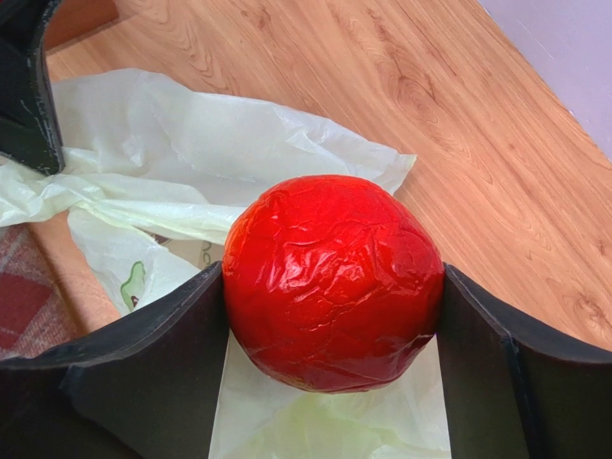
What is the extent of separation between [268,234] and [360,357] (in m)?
0.044

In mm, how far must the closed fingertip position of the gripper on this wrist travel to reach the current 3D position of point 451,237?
293

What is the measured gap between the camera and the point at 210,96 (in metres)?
0.343

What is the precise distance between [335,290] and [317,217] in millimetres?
23

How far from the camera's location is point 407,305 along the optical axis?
4.46 inches

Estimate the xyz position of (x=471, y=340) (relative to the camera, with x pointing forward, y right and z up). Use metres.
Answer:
(0.099, 0.041, -0.028)

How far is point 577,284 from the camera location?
41.7 cm

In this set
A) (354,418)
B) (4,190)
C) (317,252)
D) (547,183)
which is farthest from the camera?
(547,183)

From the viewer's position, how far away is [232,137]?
342 millimetres

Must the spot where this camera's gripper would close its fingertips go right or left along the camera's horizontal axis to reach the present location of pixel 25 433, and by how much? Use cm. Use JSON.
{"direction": "left", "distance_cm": 4.5}

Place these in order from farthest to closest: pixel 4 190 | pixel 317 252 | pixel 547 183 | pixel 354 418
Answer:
pixel 547 183
pixel 354 418
pixel 4 190
pixel 317 252

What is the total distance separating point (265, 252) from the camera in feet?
0.390

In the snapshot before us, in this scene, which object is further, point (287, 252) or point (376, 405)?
point (376, 405)

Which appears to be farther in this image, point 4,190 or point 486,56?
point 486,56

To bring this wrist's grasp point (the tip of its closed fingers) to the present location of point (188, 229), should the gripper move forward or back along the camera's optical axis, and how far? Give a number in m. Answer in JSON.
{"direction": "forward", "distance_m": 0.124}

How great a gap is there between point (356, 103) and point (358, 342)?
35.3 cm

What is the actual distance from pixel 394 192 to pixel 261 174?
140mm

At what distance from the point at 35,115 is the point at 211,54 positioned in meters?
0.228

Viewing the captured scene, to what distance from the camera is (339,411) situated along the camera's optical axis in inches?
13.62

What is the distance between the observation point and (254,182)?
1.152 feet

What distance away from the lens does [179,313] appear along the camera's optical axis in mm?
103

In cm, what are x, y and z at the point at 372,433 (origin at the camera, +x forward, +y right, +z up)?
(34.7, 5.7, -17.5)

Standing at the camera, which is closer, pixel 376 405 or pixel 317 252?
pixel 317 252

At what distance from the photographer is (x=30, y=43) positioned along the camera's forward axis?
0.189 m

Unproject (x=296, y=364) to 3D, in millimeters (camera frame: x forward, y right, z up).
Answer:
(117, -3, -38)

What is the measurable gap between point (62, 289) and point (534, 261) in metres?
0.443

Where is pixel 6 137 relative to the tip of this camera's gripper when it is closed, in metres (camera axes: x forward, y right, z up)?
(0.077, -0.167, 0.066)
